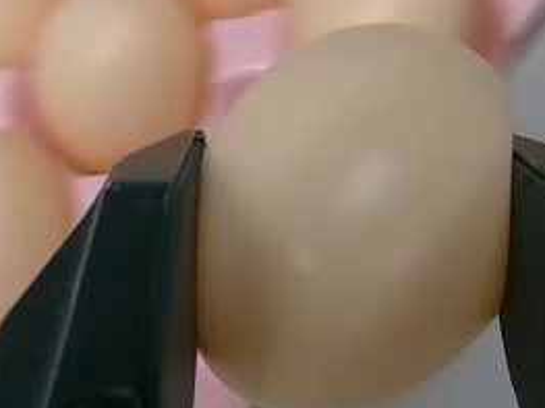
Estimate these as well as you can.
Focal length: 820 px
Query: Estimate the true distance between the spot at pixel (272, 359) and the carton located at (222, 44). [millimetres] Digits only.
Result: 99
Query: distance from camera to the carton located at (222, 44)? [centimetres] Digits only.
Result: 17.4
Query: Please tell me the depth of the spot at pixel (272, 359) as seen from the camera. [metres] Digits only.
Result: 0.090
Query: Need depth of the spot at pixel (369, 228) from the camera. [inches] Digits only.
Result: 3.3
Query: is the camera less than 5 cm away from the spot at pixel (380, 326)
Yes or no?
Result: no
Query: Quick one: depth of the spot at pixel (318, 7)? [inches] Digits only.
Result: 6.2
